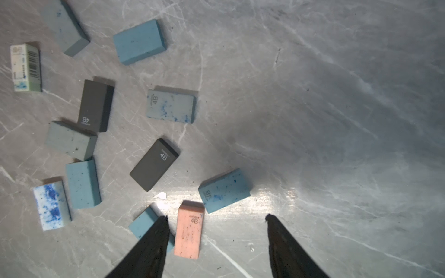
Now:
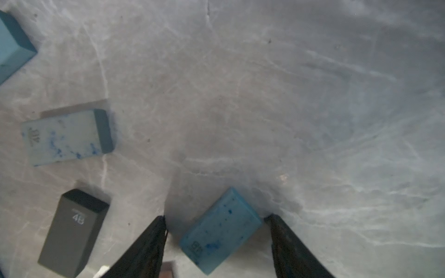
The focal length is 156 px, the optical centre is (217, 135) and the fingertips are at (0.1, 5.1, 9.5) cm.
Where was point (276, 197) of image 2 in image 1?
[283, 185]
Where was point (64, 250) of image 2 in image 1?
[147, 172]
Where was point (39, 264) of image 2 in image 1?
[130, 176]
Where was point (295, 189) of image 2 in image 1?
[296, 184]
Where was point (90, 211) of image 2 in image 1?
[172, 154]
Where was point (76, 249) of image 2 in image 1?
[155, 174]
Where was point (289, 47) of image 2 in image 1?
[318, 97]
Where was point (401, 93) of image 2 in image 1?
[378, 147]
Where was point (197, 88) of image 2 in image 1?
[255, 103]
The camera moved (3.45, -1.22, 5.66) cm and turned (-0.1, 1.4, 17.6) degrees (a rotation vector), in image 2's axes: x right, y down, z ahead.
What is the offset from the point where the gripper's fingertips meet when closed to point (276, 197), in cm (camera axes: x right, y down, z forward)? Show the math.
Same point in image 1: (283, 185)
Lens distortion: small
With the camera's turn undone = (283, 185) rotated by (0.1, -1.4, -17.6) degrees = (290, 163)
Disparity in y = 163 - 197 = -34 px
Pixels from centre = 163 - 135 = 28 px
Depth = (focal length * move down - pixels from centre * move ahead) / disparity = (156 * (-1.22) - 28 * 5.66) / (-34) = (-190.32 - 158.48) / (-34) = -348.8 / (-34) = 10.3 cm
Right of the camera: about 3.8 cm
Down from the camera: about 3.8 cm
From the fingertips = (right, down, depth) - fingertips = (3.8, 3.8, 10.3) - (0.1, 5.1, 9.5) = (3.7, -1.3, 0.8) cm
Is that point where the fingertips would close? maybe
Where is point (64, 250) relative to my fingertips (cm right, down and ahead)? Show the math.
Same point in image 1: (147, 172)
Lens distortion: small
With the camera's turn undone = (147, 172) rotated by (0.1, -1.4, -17.6) degrees = (157, 192)
Disparity in x = 157 - 64 = 93 px
Pixels from centre = 157 - 217 = -60 px
Depth = (focal length * move right - pixels from centre * move ahead) / disparity = (156 * 3.45 - (-60) * 5.66) / 93 = (538.2 - (-339.6)) / 93 = 877.8 / 93 = 9.4 cm
Right of the camera: about -9.3 cm
Down from the camera: about 6.5 cm
From the fingertips = (right, down, depth) - fingertips = (-9.3, 6.5, 9.4) - (0.1, 5.1, 9.5) = (-9.4, 1.4, -0.1) cm
Is that point where the fingertips would close? no
